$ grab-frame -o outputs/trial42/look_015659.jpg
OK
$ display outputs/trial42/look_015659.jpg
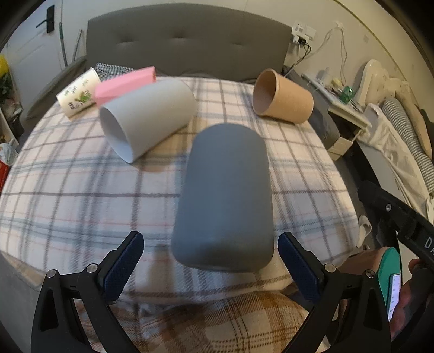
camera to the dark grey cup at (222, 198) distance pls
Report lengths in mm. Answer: 97 mm
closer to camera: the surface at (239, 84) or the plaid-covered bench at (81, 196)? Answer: the plaid-covered bench at (81, 196)
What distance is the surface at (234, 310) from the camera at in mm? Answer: 101 mm
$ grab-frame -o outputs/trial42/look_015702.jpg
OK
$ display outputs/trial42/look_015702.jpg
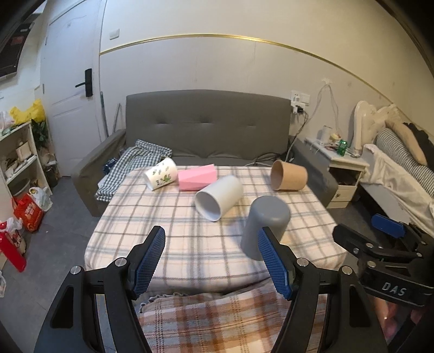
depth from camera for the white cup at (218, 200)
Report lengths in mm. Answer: 319 mm
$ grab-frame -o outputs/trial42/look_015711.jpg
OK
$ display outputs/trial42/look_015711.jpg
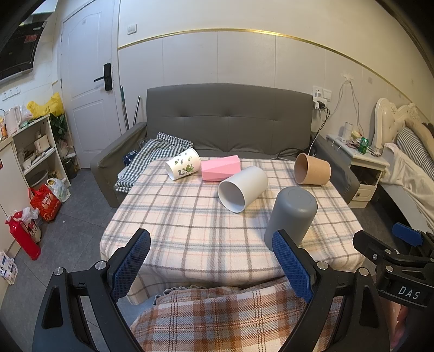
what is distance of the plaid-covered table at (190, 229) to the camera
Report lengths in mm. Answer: 303 mm
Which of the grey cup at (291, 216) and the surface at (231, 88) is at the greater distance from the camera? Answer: the surface at (231, 88)
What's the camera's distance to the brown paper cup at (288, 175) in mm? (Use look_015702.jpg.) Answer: 413 mm
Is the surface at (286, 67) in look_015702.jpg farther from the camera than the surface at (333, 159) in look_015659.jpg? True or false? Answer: false
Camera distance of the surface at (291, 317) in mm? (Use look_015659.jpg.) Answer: 90 mm
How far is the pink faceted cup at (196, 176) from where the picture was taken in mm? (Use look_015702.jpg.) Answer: 415 mm
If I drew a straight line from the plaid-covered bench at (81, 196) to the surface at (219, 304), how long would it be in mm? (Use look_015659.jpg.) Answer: 172 mm
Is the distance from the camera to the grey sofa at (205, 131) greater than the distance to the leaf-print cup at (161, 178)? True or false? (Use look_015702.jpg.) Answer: true
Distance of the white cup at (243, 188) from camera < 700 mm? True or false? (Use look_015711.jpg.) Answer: true
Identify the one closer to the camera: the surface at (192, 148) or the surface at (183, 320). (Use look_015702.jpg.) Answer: the surface at (183, 320)
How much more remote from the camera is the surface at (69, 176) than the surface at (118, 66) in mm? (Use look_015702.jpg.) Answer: 552 mm
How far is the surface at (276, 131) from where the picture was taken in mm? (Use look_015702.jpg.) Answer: 1025 mm
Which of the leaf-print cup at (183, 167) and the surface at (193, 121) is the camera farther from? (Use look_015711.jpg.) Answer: the surface at (193, 121)
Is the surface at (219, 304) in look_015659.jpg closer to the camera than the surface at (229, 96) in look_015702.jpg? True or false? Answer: true
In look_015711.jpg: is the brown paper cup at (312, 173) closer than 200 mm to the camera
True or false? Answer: false
